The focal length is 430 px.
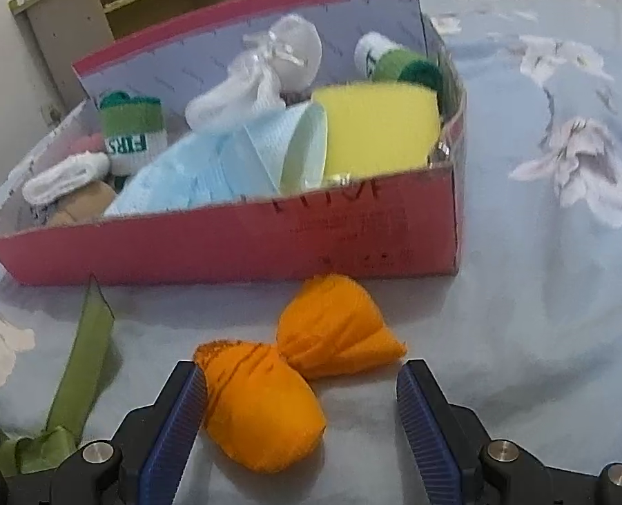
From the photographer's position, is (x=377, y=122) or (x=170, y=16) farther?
(x=170, y=16)

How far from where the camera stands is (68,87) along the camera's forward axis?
4.383 feet

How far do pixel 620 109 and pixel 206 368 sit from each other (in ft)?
0.924

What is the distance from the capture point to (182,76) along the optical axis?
0.293 metres

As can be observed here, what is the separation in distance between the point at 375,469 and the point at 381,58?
194mm

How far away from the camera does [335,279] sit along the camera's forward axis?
146 mm

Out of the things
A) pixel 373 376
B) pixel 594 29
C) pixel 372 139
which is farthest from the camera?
pixel 594 29

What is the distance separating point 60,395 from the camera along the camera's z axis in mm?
152

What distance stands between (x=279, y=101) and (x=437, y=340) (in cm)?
11.7

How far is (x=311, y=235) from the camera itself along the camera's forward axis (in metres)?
0.157

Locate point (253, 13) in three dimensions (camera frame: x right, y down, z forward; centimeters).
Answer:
(-3.8, -15.9, 24.9)

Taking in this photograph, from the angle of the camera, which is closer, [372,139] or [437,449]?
[437,449]

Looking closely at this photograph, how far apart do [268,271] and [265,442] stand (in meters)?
0.083

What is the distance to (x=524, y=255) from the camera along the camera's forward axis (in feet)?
0.512

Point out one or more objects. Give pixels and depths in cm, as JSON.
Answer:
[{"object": "box", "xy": [235, 245], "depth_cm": 16.7}, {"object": "green-banded sock", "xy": [131, 132], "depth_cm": 25.2}]

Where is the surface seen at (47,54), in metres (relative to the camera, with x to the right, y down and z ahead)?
(-0.980, -0.748, 1.236)

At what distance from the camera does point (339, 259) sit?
0.540 feet

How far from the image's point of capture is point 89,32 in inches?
45.68
